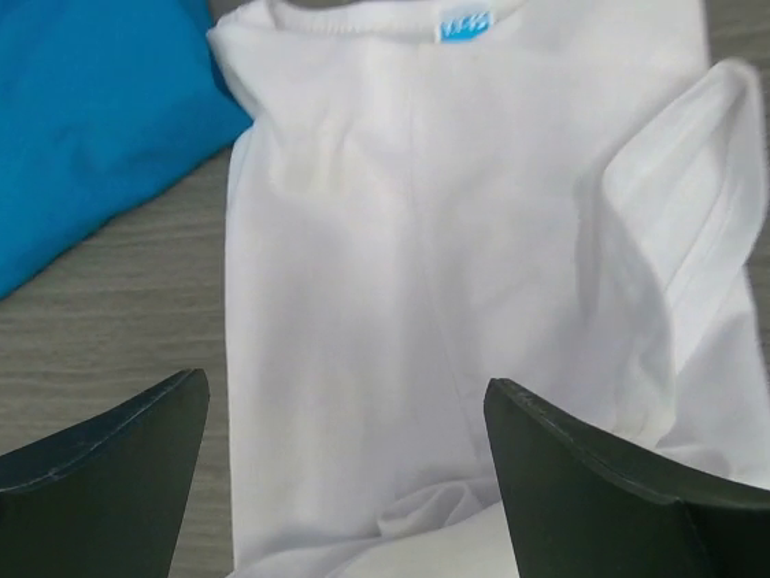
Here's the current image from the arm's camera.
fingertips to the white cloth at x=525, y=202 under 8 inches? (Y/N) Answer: Y
